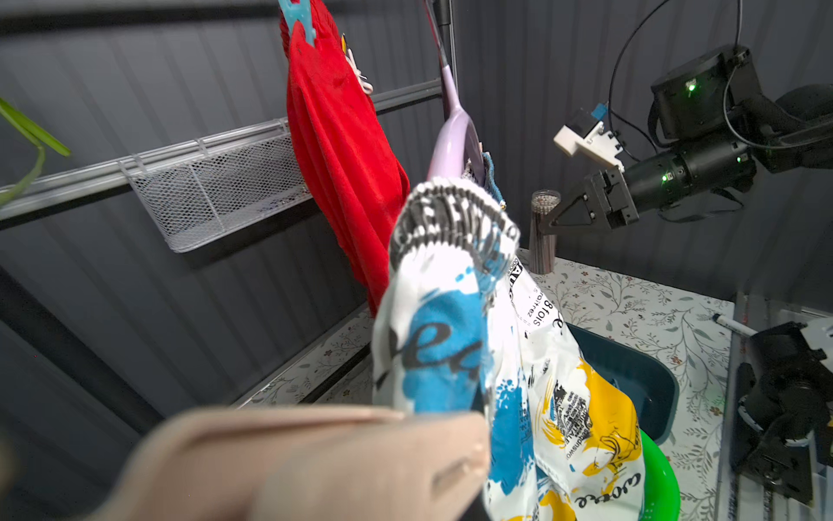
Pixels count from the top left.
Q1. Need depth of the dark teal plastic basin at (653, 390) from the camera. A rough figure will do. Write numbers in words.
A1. Forty-eight centimetres.

